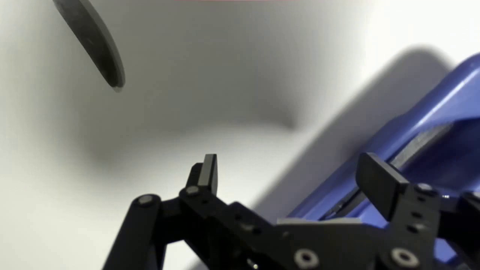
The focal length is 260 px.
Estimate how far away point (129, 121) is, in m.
0.229
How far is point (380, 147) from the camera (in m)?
0.174
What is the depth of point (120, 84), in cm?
21.6
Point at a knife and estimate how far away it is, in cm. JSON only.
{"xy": [93, 42], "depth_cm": 20.3}
